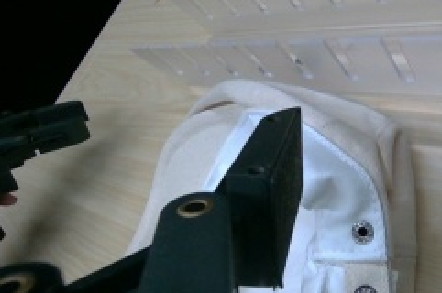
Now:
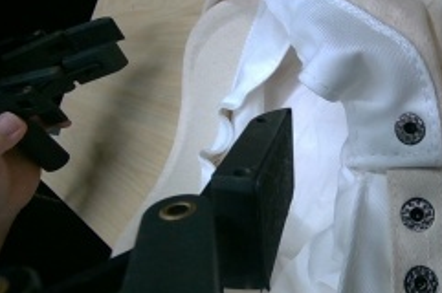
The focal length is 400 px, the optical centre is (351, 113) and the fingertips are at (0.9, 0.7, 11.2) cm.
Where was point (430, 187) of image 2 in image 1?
[375, 277]
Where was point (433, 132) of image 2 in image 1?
[379, 236]
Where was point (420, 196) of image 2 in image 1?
[368, 284]
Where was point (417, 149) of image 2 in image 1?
[367, 248]
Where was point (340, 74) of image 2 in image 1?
[316, 190]
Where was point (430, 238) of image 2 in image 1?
out of view
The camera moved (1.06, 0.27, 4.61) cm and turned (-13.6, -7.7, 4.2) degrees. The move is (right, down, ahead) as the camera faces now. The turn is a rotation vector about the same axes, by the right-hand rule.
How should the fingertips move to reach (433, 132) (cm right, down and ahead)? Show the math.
Same point in image 1: (379, 236)
Lens distortion: small
With the camera's turn undone = (379, 236) rotated by (13.6, 7.7, -4.2) degrees = (437, 134)
Disparity in x = 437 − 433 = 4 px, too small to triangulate
Depth by eye ≈ 9.4 cm
Right of the camera = (x − centre x) × depth ÷ focal length = (433 − 351) × 9.4 ÷ 400 = 1.9 cm
Down from the camera = (y − centre y) × depth ÷ focal length = (132 − 113) × 9.4 ÷ 400 = 0.4 cm
Offset = (right, down, depth) − fingertips = (1.9, 0.4, 9.4) − (0.9, 0.7, 11.2) = (1.0, -0.3, -1.8) cm
Between the fingers? yes
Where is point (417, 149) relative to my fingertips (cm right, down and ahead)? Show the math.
Same point in image 1: (367, 248)
Lens distortion: small
With the camera's turn undone = (367, 248) rotated by (13.6, 7.7, -4.2) degrees = (426, 146)
Disparity in x = 426 − 417 = 9 px, too small to triangulate
Depth by eye ≈ 10.0 cm
Right of the camera = (x − centre x) × depth ÷ focal length = (417 − 351) × 10.0 ÷ 400 = 1.6 cm
Down from the camera = (y − centre y) × depth ÷ focal length = (149 − 113) × 10.0 ÷ 400 = 0.9 cm
Offset = (right, down, depth) − fingertips = (1.6, 0.9, 10.0) − (0.9, 0.7, 11.2) = (0.7, 0.2, -1.2) cm
Between the fingers? yes
